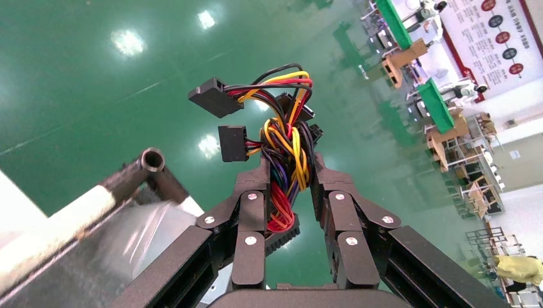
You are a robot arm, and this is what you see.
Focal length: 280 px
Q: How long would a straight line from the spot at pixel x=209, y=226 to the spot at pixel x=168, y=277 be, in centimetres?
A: approx 2.3 cm
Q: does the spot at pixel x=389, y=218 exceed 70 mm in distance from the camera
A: Yep
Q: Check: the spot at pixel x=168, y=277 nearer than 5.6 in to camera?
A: Yep
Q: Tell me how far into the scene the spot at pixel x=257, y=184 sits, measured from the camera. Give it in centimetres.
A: Roughly 12.1 cm from the viewpoint.
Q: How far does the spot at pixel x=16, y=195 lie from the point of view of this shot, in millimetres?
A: The spot at pixel x=16, y=195 sits about 398 mm away.
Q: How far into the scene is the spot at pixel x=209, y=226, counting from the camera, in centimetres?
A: Around 9.5 cm.
